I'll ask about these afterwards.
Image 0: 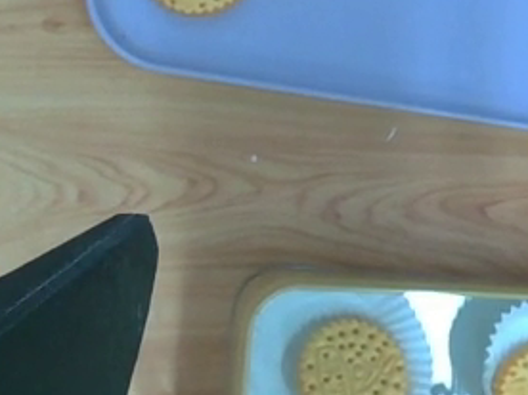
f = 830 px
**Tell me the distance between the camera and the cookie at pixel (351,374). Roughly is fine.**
14 inches

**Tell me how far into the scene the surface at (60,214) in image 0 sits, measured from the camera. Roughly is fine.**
14 inches

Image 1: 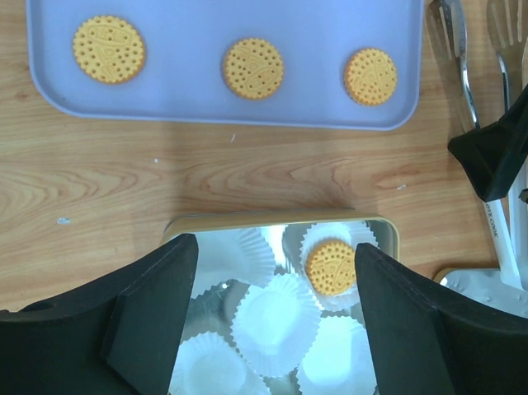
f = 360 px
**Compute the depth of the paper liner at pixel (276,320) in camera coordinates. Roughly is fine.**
11 inches

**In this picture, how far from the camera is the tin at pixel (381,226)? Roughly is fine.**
11 inches

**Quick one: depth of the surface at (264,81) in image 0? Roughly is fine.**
15 inches

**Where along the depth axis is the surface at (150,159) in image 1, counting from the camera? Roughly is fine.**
11 inches

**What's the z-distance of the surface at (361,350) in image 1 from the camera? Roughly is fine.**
13 inches

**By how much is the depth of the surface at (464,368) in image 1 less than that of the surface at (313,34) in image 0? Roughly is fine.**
12 inches

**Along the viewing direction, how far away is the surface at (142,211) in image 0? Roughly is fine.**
14 inches

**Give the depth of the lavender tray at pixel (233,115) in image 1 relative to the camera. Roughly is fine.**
12 inches

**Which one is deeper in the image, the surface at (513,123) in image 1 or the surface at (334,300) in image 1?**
The surface at (334,300) in image 1

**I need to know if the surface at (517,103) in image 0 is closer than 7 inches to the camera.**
No

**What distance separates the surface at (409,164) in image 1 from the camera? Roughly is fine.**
13 inches

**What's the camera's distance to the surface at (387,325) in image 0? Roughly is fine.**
14 inches

